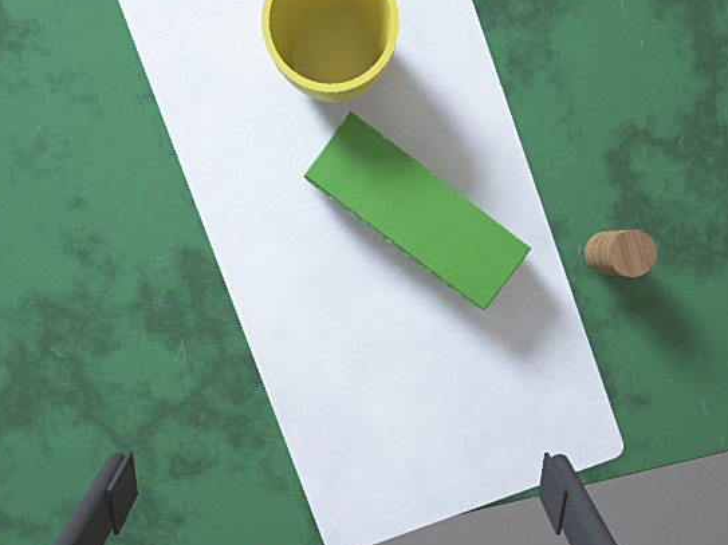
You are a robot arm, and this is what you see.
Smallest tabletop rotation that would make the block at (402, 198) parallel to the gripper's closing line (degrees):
36
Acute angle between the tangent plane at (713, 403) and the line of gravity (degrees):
90
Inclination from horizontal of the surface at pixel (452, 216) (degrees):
0
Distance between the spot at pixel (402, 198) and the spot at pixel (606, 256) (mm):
142
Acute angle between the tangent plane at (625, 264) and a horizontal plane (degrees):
1
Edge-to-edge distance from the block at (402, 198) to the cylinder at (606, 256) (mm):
49
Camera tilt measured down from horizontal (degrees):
87
